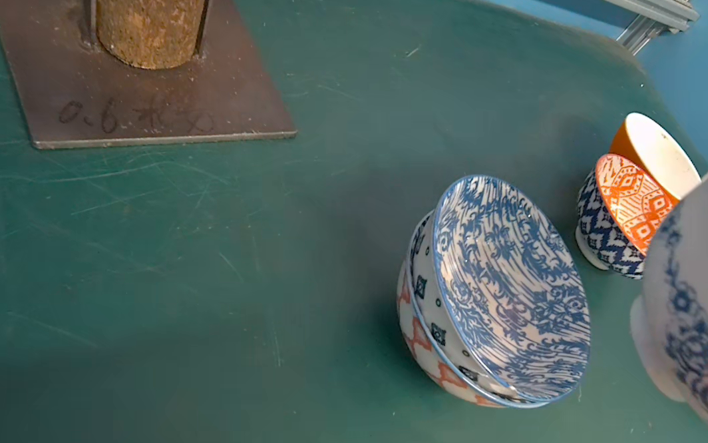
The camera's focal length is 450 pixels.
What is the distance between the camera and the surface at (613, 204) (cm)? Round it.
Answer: 40 centimeters.
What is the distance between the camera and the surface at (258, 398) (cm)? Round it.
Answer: 21 centimeters.
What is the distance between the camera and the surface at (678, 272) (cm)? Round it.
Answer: 16 centimeters.
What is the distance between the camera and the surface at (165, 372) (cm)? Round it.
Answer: 20 centimeters.
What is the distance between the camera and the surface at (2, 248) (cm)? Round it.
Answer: 20 centimeters.
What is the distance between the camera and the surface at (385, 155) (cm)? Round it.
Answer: 33 centimeters.
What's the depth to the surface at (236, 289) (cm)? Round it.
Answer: 23 centimeters.
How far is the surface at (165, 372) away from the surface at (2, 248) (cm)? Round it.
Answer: 8 centimeters.
